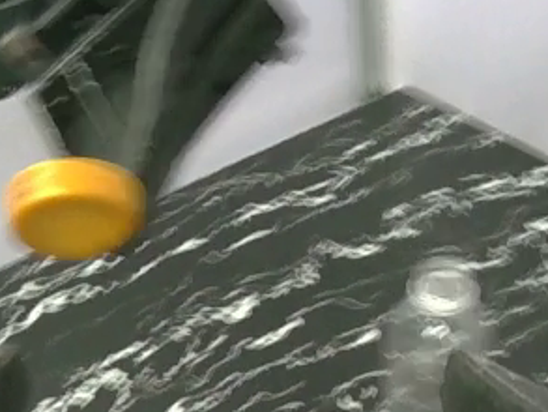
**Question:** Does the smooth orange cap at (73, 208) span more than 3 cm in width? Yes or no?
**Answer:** Yes

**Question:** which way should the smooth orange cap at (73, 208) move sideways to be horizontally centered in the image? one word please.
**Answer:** Right

